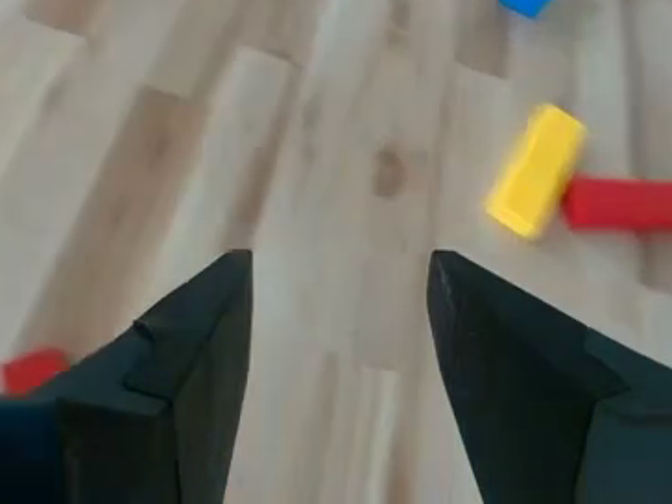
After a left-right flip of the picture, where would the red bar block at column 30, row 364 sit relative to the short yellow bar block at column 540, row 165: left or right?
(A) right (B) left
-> A
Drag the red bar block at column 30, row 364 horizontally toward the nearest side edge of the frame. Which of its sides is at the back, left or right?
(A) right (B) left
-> A
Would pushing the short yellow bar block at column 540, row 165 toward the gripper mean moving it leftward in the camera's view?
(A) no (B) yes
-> B
